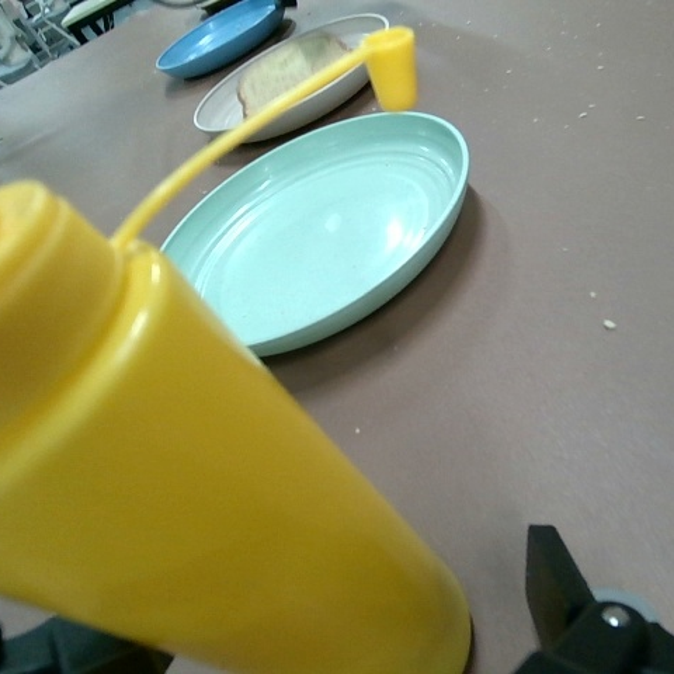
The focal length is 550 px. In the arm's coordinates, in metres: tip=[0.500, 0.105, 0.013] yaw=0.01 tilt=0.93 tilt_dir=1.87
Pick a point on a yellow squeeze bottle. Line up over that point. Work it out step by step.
Yellow squeeze bottle: pixel (152, 494)
Where the gripper would land: (399, 560)
Gap right in the image ≈ 0.023 m (measured parallel to the ground, though from here the point appears left of the landing spot)
Gap up in the image ≈ -0.042 m (measured parallel to the ground, though from here the point appears above the landing spot)
Image right, in the arm's axes = (cos(yaw), sin(yaw)) = (cos(0.01), sin(0.01)) = (1.000, 0.010)
Image up, in the arm's axes = (-sin(yaw), cos(yaw)) = (-0.010, 1.000)
Move = gap right × image right + gap up × image up = 0.023 × (1.000, 0.010) + (-0.042) × (-0.010, 1.000) = (0.023, -0.042) m
Goal = tip + move = (0.500, 0.105) + (0.023, -0.042) = (0.523, 0.063) m
Distance to move = √(0.023² + (-0.042)²) = 0.048 m
Already lined up (within 0.02 m)? 0.048 ≥ 0.02, so no
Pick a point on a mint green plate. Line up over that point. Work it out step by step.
Mint green plate: pixel (320, 230)
Where the gripper would land: (399, 560)
Gap right in the image ≈ -0.047 m
Gap up in the image ≈ 0.201 m
Image right, in the arm's axes = (cos(yaw), sin(yaw)) = (cos(0.01), sin(0.01)) = (1.000, 0.010)
Image up, in the arm's axes = (-sin(yaw), cos(yaw)) = (-0.010, 1.000)
Move = gap right × image right + gap up × image up = -0.047 × (1.000, 0.010) + 0.201 × (-0.010, 1.000) = (-0.049, 0.201) m
Goal = tip + move = (0.500, 0.105) + (-0.049, 0.201) = (0.451, 0.306) m
Distance to move = √((-0.049)² + 0.201²) = 0.207 m
Already lined up (within 0.02 m)? 0.207 ≥ 0.02, so no
